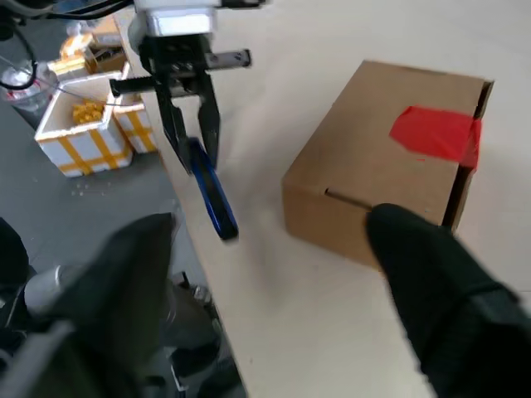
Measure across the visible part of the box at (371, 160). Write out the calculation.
Actual size ≈ 9.5 cm
Opposite edges: (305, 146), (470, 181)
Size in pixels = √((470 − 305)² + (181 − 146)²) = 169 px
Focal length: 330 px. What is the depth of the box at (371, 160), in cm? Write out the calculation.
Distance from the camera = focal length × actual size ÷ size in pixels = 330 × 9.5 ÷ 169 = 18.6 cm
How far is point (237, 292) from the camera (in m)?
0.214
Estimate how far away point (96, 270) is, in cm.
6.8
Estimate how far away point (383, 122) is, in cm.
21.2
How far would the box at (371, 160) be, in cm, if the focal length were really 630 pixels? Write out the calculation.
Distance from the camera = focal length × actual size ÷ size in pixels = 630 × 9.5 ÷ 169 = 35.4 cm
